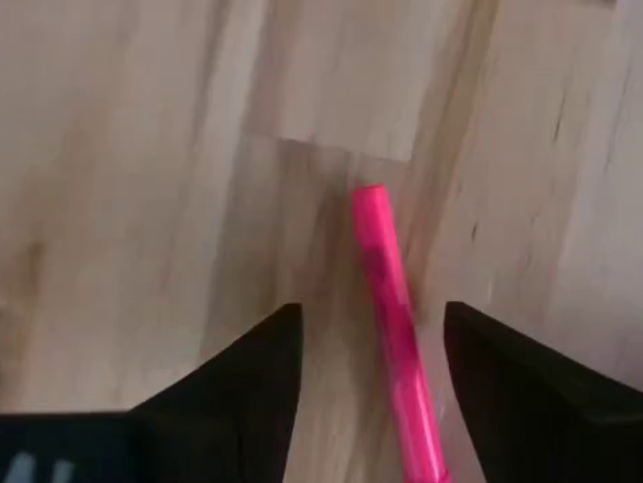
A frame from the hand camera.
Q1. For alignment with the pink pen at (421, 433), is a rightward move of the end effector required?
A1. Yes.

